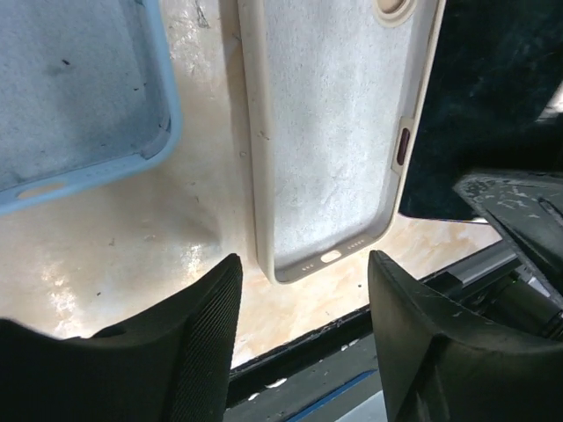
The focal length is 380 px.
- gripper tip distance to the light blue case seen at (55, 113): 3.7 inches.
